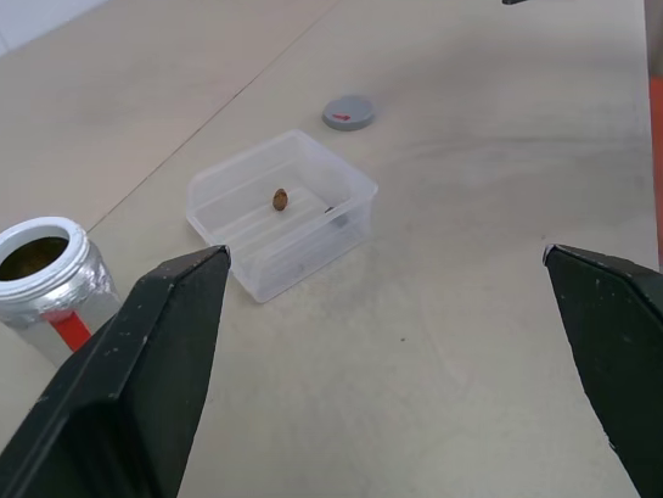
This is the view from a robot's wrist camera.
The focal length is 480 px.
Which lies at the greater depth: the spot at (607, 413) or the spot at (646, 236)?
The spot at (646, 236).

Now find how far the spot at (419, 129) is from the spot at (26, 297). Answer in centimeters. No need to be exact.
33 cm.

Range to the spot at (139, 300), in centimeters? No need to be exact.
7 cm.

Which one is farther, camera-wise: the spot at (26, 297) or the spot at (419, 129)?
The spot at (419, 129).

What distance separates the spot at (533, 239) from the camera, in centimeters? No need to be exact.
33 cm.

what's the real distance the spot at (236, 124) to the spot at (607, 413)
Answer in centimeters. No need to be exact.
43 cm.

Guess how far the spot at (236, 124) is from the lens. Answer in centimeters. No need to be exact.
46 cm.

